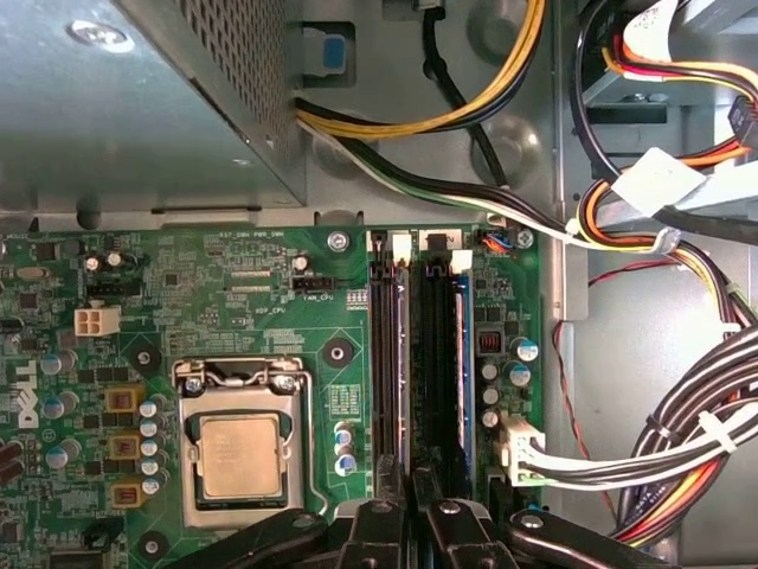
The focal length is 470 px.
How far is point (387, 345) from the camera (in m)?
0.169
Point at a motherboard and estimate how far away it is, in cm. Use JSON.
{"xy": [206, 379], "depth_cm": 18.2}
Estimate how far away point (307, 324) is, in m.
0.184
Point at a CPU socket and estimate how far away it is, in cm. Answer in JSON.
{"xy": [241, 421], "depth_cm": 18.0}
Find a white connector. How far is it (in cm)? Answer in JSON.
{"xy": [516, 438], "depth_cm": 16.5}
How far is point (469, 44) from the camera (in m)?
0.194
